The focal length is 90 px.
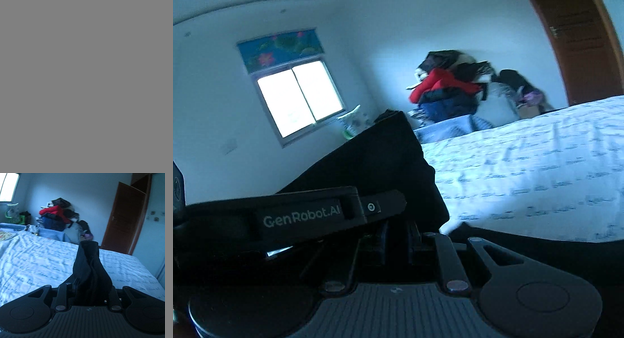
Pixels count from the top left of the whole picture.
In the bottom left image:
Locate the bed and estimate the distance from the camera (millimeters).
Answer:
[30, 260], 463 millimeters

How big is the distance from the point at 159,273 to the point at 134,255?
28.91 inches

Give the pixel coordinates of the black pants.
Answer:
(91,269)

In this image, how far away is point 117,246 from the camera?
2.64m

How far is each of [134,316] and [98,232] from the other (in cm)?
265.9

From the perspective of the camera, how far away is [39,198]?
7.350ft

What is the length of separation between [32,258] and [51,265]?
4.91 inches

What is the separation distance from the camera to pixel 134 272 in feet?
1.94

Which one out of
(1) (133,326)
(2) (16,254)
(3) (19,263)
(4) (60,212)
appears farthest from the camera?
(4) (60,212)

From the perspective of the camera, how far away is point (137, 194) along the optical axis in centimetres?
188.9

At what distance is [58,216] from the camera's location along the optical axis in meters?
1.89

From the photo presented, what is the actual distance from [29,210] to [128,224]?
9.827ft

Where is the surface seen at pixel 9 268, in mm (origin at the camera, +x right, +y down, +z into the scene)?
(-358, 57, 357)

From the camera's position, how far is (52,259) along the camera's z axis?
1.752 feet

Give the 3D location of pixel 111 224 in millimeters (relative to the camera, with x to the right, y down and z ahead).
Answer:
(779, -861, 2402)

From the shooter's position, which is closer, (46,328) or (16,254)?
(46,328)

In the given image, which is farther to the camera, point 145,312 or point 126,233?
point 126,233

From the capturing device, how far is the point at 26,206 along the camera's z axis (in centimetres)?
232.3

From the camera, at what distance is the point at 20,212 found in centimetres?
221.3

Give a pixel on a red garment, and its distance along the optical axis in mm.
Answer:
[57, 213], 1865 mm

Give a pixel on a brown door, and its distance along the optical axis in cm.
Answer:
(124, 220), 232.3 cm
